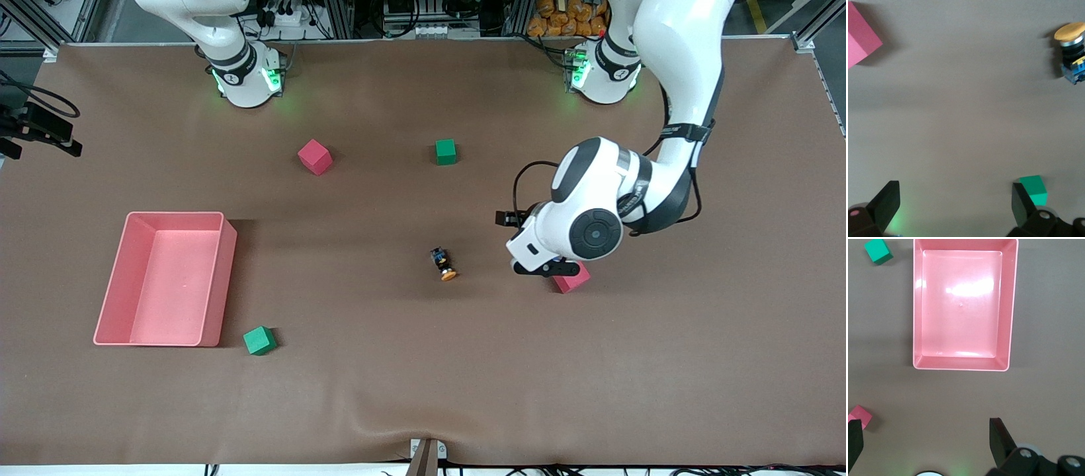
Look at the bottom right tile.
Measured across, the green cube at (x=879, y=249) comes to five centimetres.
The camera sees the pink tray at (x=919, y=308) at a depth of fifty-eight centimetres.
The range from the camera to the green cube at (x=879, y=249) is fifty-four centimetres.
